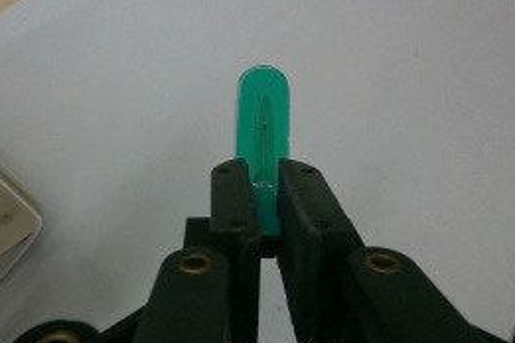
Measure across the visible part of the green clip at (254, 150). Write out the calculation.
True size: about 1.5 cm
Edges: (237, 150), (287, 150)
Apparent size = 287 - 237 = 50 px
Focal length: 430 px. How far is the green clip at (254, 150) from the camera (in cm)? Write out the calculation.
Depth = focal length * true size / apparent size = 430 * 1.5 / 50 = 12.9 cm
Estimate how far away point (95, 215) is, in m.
0.211
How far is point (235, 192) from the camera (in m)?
0.095
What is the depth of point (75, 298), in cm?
19.1
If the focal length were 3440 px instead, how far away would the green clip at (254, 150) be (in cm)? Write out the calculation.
Depth = focal length * true size / apparent size = 3440 * 1.5 / 50 = 103.2 cm
